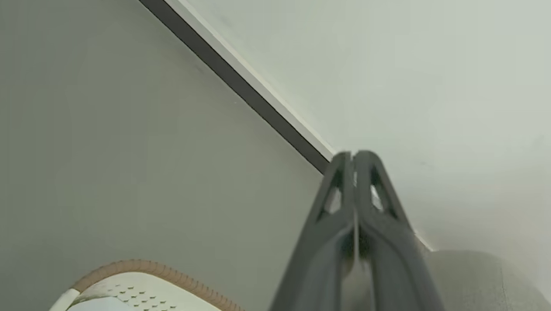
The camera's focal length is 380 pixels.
[request] How much extra depth does the sofa at pixel (492, 310) have over the basket at pixel (166, 279)?
[reply] Approx. 13 cm
[request] How much extra depth does the spot at pixel (252, 154) have over the spot at pixel (157, 252)?
[reply] Approx. 20 cm
[request] How much extra depth does the spot at pixel (284, 143) have over the spot at pixel (7, 102)?
[reply] Approx. 33 cm
[request] From where this photo was taken, how far away is the spot at pixel (105, 162)?
[reply] Approx. 57 cm
